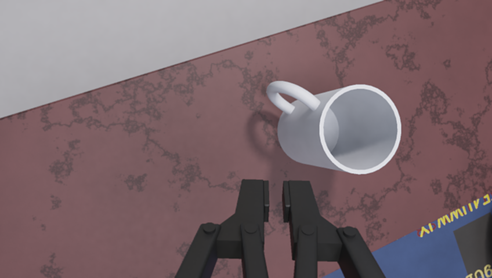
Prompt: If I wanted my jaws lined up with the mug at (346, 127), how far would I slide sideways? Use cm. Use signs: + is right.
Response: +8.3

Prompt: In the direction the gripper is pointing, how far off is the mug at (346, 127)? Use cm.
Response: 20.4

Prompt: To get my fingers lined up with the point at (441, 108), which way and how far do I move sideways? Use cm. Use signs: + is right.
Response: +20.2

